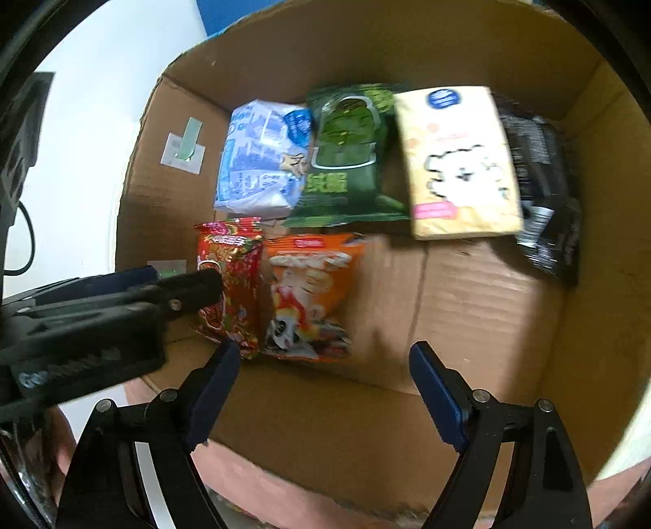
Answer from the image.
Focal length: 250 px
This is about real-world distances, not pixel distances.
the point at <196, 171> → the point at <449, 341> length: 10.1in
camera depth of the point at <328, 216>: 6.1in
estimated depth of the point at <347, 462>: 3.8in
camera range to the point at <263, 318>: 8.1in
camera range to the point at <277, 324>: 6.6in
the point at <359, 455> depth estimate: 4.0in
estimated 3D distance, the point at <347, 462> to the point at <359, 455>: 0.3in
